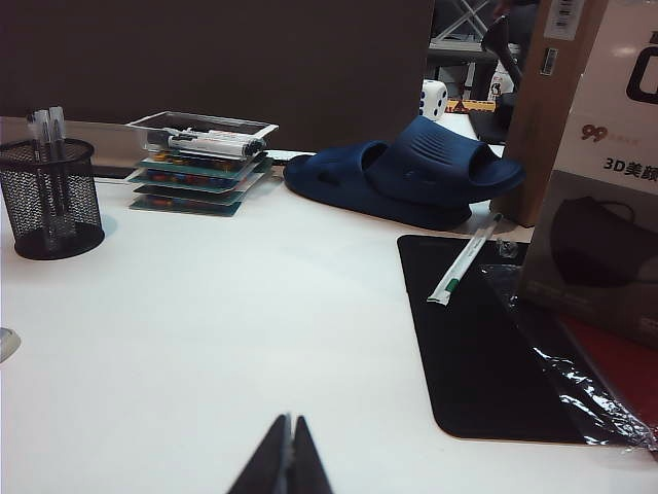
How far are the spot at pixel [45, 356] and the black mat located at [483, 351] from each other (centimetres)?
Estimated: 32.8 cm.
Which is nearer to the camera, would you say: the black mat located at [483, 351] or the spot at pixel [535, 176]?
The black mat located at [483, 351], it seems.
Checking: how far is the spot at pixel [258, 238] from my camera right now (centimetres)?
Its depth is about 52.9 cm.
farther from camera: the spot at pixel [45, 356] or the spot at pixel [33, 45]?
The spot at pixel [33, 45] is farther.
